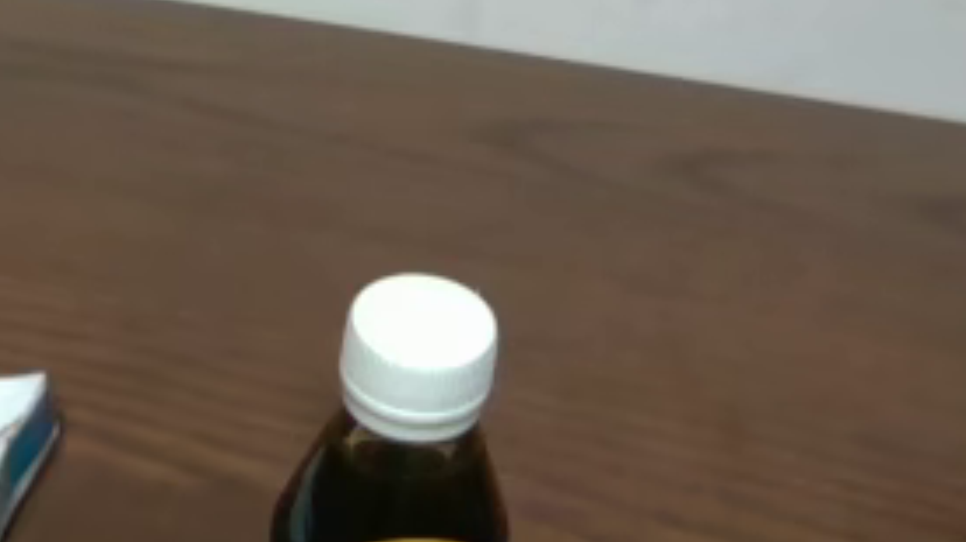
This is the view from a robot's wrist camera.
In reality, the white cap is 0.03 m wide.
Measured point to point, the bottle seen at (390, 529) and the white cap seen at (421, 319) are 0.05 m apart.
